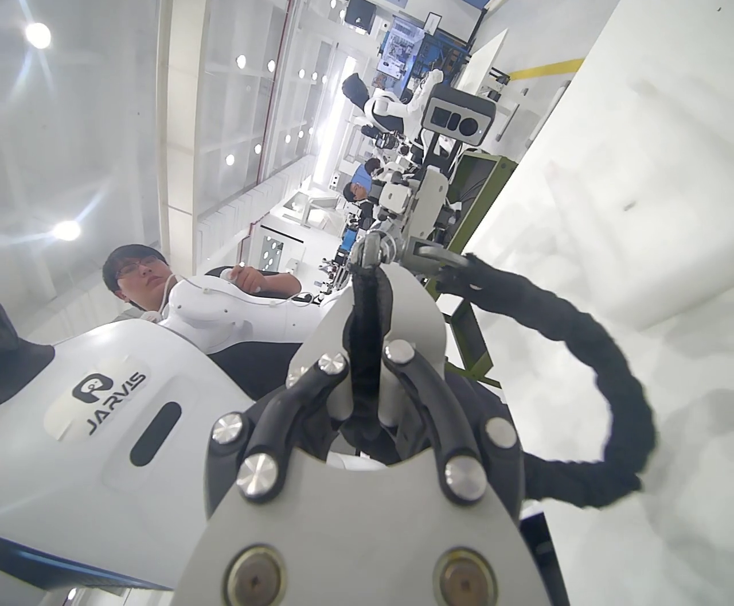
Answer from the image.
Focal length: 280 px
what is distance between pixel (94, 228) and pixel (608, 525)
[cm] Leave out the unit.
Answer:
501.9
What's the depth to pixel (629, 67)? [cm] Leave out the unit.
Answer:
32.5
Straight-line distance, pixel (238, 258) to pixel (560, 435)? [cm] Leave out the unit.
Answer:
628.3
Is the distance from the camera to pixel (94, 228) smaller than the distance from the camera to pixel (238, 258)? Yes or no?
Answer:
Yes.
